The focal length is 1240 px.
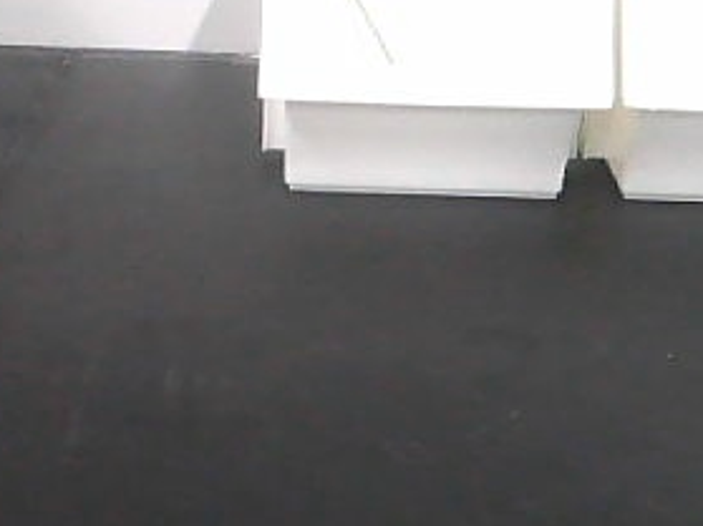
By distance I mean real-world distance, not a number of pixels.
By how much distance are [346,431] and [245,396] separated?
39 mm

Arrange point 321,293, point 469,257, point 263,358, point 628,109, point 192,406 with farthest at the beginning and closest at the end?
point 628,109, point 469,257, point 321,293, point 263,358, point 192,406

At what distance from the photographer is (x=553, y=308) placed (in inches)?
19.33

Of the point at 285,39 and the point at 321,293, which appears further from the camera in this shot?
the point at 285,39

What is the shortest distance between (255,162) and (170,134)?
5.5cm

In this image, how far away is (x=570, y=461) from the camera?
404 millimetres

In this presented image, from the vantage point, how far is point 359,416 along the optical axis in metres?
0.42

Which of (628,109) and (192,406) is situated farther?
(628,109)

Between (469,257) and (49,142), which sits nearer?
(469,257)

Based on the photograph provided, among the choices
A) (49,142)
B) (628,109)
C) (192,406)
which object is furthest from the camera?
(49,142)

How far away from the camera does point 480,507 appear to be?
38.0 cm

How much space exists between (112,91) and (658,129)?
298 millimetres

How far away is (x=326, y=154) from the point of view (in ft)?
1.88

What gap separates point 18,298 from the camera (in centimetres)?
47.8

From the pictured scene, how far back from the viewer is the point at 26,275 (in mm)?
496

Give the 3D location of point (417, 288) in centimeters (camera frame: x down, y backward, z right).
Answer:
(1.0, -50.0, 2.7)

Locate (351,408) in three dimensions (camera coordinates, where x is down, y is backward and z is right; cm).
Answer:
(5.0, -42.2, 0.0)

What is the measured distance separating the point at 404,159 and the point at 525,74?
66 millimetres

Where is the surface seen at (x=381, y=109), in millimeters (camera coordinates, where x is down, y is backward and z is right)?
(-68, -554, 14)

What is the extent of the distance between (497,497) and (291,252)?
0.17m

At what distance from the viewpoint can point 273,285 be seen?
1.628 feet

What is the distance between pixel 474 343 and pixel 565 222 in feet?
0.38

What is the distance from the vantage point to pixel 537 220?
561 millimetres
